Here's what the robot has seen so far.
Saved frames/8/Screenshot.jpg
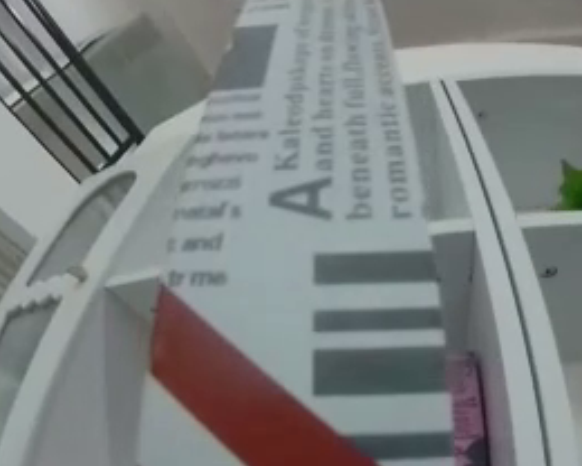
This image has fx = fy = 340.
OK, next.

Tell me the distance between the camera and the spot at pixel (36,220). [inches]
64.1

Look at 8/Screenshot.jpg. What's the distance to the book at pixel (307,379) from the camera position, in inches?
2.2

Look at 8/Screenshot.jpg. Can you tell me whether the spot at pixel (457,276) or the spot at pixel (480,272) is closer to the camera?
spot at pixel (480,272)

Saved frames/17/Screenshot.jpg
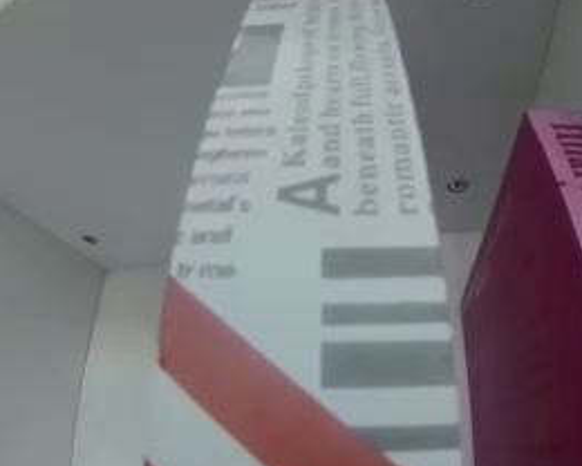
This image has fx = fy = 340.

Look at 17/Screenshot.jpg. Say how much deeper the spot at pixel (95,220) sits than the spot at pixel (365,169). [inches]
8.1

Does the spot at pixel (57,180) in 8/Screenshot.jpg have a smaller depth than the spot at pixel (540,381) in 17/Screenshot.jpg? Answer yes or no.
no

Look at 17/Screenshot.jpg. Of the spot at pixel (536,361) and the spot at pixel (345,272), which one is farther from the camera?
spot at pixel (536,361)

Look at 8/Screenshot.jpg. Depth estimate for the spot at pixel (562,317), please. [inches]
10.9

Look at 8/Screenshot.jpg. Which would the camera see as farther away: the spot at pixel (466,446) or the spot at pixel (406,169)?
spot at pixel (466,446)

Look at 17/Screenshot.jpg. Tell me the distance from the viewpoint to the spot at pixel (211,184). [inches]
3.2

